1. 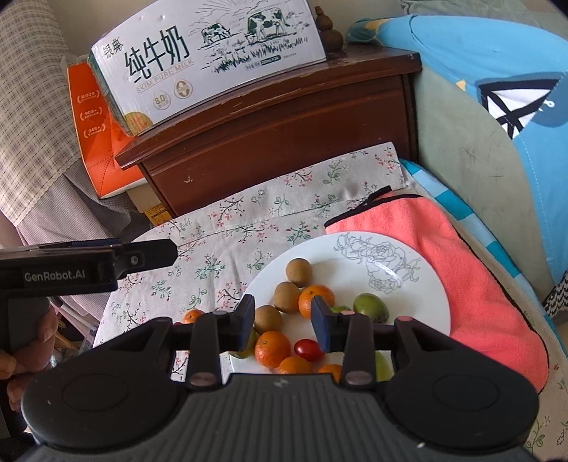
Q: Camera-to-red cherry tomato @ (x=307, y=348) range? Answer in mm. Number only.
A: 204
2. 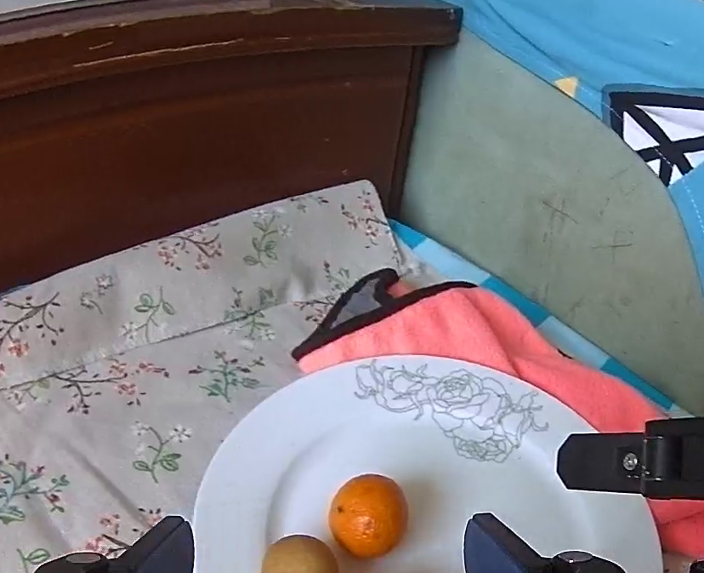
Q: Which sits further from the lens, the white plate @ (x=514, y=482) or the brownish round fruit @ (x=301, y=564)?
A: white plate
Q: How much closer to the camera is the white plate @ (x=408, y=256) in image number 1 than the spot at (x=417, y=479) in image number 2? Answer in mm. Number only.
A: 47
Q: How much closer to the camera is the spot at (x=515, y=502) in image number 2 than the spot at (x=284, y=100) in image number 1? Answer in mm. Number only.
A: 48
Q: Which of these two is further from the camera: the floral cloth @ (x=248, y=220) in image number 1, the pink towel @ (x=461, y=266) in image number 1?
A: floral cloth
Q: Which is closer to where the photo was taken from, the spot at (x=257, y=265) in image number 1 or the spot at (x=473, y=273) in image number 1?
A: spot at (x=473, y=273) in image number 1
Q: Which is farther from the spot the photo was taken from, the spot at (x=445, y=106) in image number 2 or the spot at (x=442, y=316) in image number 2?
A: spot at (x=445, y=106) in image number 2
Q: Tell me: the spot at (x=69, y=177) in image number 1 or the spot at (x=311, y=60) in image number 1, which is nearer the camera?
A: spot at (x=311, y=60) in image number 1
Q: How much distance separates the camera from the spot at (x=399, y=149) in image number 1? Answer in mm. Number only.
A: 397
